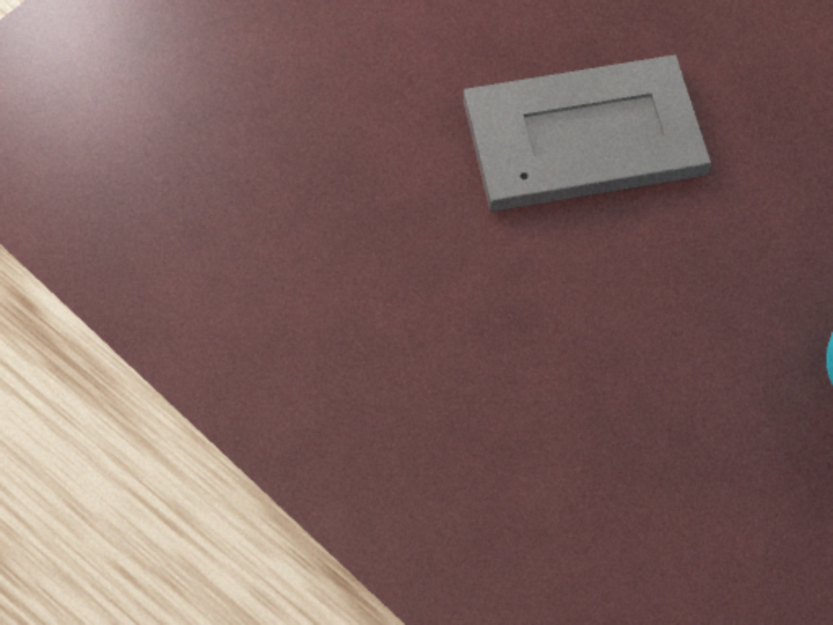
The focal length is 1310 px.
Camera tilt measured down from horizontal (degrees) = 66
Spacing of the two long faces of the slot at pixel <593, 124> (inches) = 1
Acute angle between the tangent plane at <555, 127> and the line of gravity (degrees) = 90
